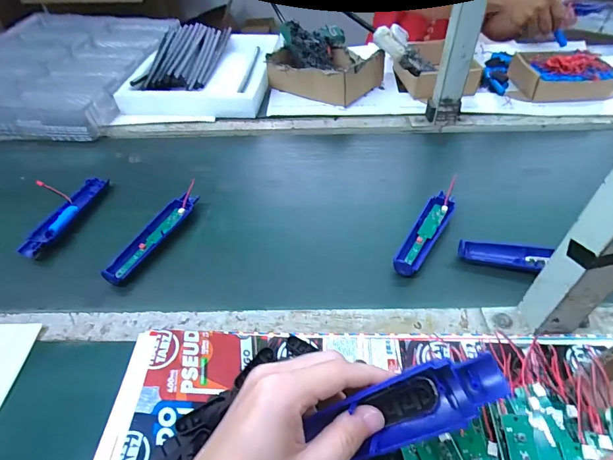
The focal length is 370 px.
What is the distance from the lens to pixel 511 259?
0.48 m

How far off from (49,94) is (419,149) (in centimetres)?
79.1

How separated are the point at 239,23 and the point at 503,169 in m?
2.27

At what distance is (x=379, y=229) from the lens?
64.9 cm

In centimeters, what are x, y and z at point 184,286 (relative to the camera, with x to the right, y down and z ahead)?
(-17.1, 7.9, 51.9)

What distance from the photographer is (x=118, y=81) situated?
805 millimetres

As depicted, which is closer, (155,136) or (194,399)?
(194,399)

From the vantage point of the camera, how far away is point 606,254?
30.5 centimetres

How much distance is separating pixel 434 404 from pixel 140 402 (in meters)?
0.27

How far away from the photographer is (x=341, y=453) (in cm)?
21.3

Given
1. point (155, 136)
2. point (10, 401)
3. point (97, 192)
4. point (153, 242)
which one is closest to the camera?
point (10, 401)

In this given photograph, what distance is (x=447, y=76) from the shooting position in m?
0.66

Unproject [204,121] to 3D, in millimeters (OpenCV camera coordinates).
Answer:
(-210, -222, 760)

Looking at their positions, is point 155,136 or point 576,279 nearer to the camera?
point 576,279

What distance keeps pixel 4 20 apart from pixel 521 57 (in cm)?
263.8

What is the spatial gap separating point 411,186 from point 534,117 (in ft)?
1.02

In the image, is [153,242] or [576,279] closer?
[576,279]

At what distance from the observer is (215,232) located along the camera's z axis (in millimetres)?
567

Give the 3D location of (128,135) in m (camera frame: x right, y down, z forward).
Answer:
(-0.345, -0.183, 0.718)

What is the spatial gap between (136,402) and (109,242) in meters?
0.31

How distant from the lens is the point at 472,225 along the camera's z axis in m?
0.55

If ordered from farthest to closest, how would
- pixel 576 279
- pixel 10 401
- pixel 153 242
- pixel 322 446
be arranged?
pixel 153 242 > pixel 10 401 > pixel 576 279 > pixel 322 446

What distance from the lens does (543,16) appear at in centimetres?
75.9
